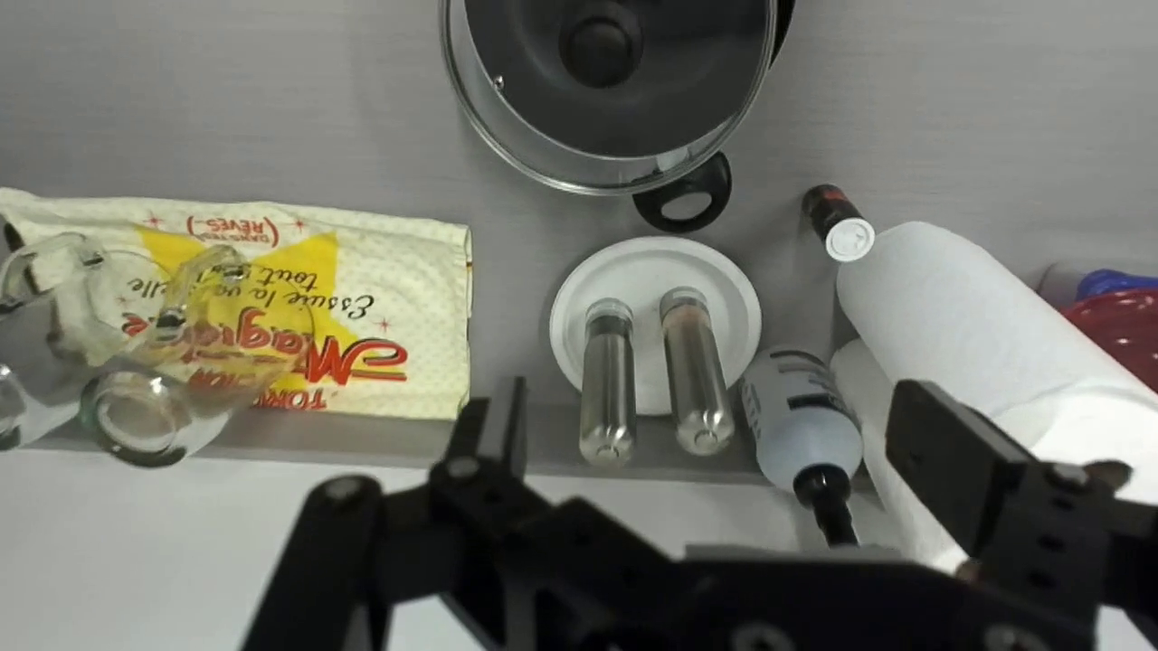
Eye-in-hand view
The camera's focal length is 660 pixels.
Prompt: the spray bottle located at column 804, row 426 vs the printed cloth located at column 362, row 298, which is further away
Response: The printed cloth.

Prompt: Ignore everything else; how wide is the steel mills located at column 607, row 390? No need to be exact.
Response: Approximately 5 centimetres.

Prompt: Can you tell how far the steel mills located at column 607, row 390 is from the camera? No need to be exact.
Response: Approximately 61 centimetres.

